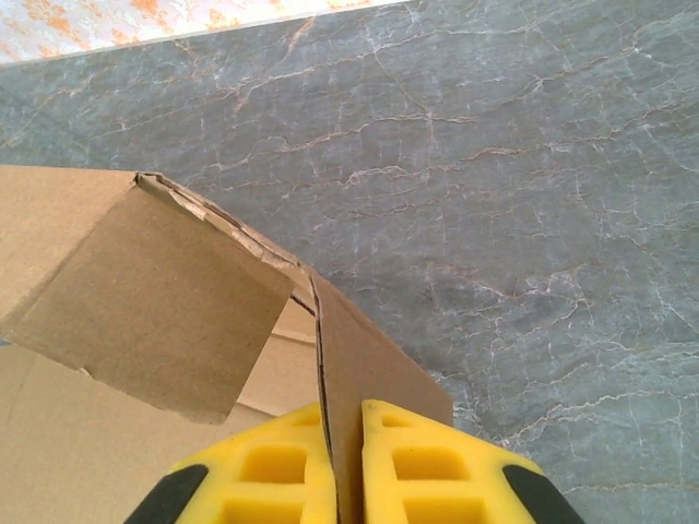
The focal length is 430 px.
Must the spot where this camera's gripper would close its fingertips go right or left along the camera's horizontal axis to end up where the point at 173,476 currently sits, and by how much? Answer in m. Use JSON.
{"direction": "left", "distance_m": 0.027}

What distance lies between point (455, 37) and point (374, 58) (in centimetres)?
6.1

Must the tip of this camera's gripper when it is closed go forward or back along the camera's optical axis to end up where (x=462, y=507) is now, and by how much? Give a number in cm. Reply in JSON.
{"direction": "back", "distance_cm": 3.5}

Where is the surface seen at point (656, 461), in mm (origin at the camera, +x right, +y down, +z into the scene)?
(130, 87, 181)

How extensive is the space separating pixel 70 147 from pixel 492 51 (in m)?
0.41

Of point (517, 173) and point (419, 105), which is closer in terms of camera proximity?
point (517, 173)

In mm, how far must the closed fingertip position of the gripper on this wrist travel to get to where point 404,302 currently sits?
156

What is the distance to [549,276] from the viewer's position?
22.1 cm

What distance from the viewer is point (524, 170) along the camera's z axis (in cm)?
24.6

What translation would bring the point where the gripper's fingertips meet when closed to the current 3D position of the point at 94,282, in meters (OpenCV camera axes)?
(-0.060, -0.030, 0.004)

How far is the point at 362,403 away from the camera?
8.7cm

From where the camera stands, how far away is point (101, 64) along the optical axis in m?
0.46

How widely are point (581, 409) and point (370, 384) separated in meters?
0.15

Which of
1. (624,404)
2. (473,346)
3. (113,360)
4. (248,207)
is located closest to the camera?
(113,360)

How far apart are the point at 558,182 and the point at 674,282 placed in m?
0.07

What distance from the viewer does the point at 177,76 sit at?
0.40m

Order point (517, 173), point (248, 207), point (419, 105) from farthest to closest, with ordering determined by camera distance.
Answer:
point (248, 207), point (419, 105), point (517, 173)

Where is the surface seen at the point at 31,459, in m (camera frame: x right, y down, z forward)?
(-0.202, 0.125, 0.265)

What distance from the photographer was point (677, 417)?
183 millimetres

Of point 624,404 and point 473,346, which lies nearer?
point 624,404

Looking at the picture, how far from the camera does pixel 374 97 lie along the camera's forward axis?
0.31 m

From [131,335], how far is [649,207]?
0.24 m

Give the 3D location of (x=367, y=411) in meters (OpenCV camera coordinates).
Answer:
(0.003, 0.030, 0.083)

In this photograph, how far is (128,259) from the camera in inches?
3.98

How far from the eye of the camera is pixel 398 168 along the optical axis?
0.28m

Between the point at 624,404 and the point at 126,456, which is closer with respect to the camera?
the point at 624,404
